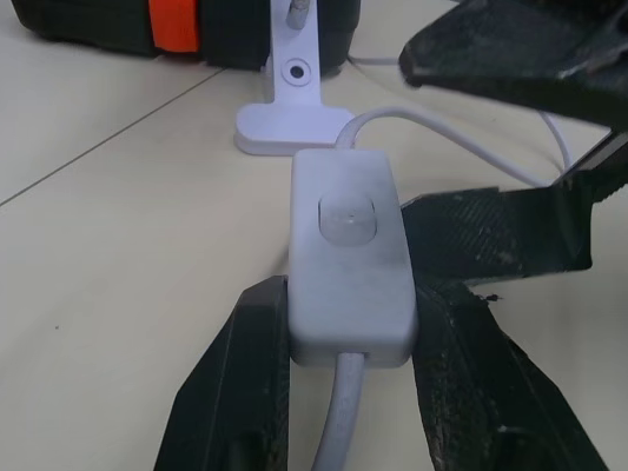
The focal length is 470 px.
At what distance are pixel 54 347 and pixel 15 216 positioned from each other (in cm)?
8.0

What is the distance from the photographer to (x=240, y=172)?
0.862ft

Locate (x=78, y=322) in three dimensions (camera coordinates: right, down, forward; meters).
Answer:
(-0.092, 0.034, 0.178)

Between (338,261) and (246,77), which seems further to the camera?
(246,77)

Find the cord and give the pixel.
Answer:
(326, 458)

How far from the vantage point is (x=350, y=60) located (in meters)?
0.395

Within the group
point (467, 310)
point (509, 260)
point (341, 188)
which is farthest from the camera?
point (509, 260)

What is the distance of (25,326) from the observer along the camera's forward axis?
17.3cm

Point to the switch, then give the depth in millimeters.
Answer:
(346, 251), 94 millimeters

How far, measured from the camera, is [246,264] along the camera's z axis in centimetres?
21.0

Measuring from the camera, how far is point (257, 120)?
0.272 m

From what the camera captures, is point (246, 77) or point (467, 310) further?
point (246, 77)

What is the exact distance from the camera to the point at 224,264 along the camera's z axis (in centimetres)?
20.9

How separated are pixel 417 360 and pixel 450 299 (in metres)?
0.015

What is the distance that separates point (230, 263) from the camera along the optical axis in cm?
21.0

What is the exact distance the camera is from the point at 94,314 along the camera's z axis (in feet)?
0.593

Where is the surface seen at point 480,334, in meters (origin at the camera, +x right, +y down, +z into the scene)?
(0.025, 0.015, 0.071)

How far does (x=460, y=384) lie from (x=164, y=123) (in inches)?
10.31

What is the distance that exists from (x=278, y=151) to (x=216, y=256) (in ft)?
0.291
